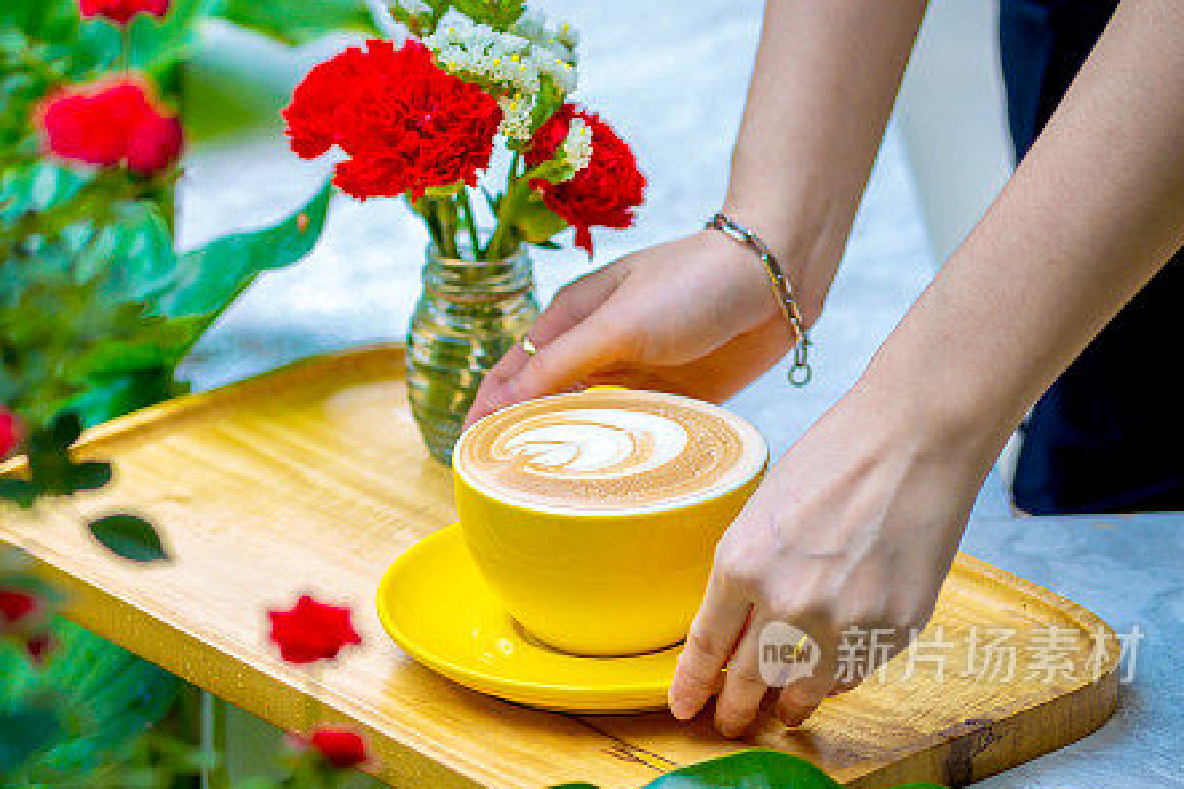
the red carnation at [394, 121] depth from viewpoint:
1138 millimetres
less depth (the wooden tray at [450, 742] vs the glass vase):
The wooden tray
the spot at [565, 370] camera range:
1144 millimetres
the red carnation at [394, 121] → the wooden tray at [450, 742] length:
236 millimetres
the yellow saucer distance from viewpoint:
1093 millimetres
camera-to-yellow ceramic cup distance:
1037 millimetres
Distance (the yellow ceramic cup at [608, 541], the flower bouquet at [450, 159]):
176 millimetres
